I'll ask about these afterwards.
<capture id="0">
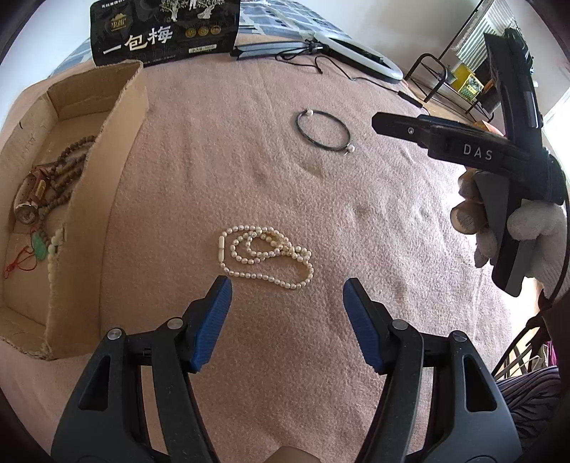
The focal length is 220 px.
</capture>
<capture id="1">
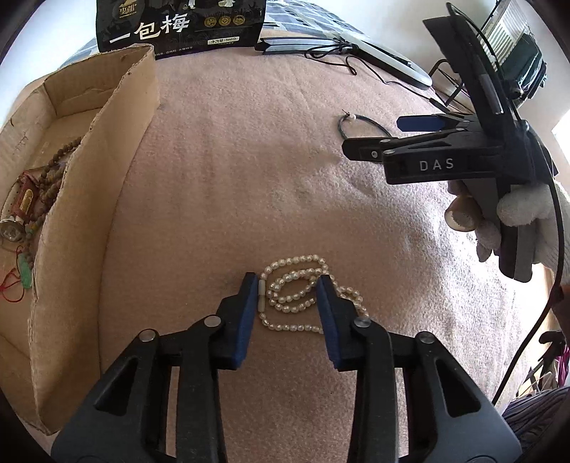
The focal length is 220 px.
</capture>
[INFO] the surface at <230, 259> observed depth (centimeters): 12.0
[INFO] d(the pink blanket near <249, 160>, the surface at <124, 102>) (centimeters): 9.9
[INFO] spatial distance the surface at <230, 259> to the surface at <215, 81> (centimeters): 19.1
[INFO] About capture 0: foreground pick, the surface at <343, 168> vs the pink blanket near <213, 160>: pink blanket near <213, 160>
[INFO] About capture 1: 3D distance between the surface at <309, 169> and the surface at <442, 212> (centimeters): 14.8
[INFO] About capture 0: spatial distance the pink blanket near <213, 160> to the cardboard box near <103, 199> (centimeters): 10.3
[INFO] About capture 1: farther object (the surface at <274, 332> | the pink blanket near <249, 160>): pink blanket near <249, 160>
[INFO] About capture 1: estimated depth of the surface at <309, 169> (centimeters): 16.2
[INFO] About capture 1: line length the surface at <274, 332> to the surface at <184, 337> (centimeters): 5.6
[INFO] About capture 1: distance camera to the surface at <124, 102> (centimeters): 9.1
